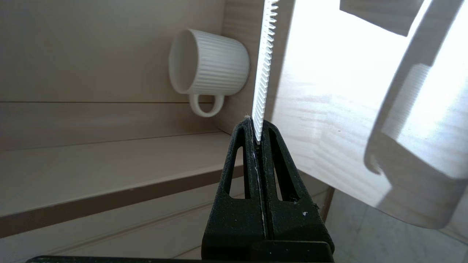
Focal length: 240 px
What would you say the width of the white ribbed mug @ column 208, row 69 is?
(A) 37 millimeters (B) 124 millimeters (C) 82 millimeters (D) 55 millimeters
B
